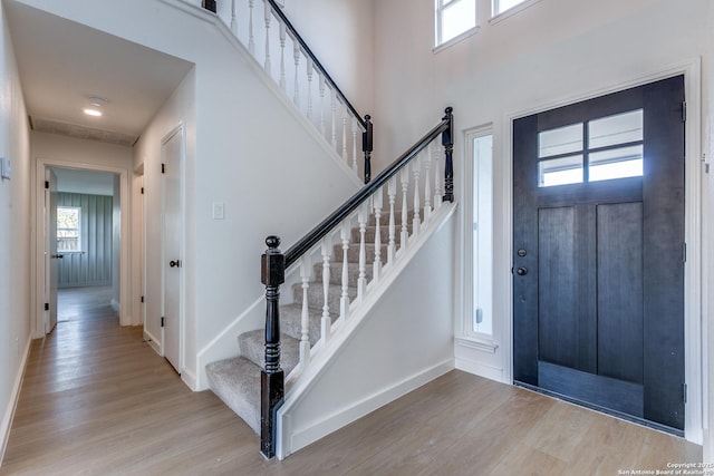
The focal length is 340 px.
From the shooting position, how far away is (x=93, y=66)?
8.00ft

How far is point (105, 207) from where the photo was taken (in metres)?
8.85

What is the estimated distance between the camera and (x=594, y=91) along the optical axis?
225 centimetres

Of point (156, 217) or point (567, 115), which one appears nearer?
point (567, 115)

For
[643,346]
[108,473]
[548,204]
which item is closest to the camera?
[108,473]

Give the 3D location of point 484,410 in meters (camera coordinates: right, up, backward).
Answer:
(0.84, -1.14, -2.22)

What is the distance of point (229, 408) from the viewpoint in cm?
220

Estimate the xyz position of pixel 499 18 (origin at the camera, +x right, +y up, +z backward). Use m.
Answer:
(1.21, 1.87, -2.87)

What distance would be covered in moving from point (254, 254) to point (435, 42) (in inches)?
109

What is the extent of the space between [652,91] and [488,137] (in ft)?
3.60

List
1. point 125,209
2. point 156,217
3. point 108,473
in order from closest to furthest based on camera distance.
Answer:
point 108,473, point 156,217, point 125,209

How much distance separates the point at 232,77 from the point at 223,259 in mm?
1408

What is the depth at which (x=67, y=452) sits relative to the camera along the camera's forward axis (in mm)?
1762

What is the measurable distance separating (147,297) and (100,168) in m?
1.88

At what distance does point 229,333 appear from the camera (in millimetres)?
2582

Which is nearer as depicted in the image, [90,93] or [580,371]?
[580,371]

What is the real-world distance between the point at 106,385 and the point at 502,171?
349cm

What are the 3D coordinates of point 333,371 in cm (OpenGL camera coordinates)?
(-14, -79, -199)

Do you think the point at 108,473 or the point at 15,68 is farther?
the point at 15,68

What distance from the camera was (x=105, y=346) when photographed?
352cm

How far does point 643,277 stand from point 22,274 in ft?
15.4

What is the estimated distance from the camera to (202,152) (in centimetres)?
246

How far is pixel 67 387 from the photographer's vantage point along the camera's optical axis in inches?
99.2
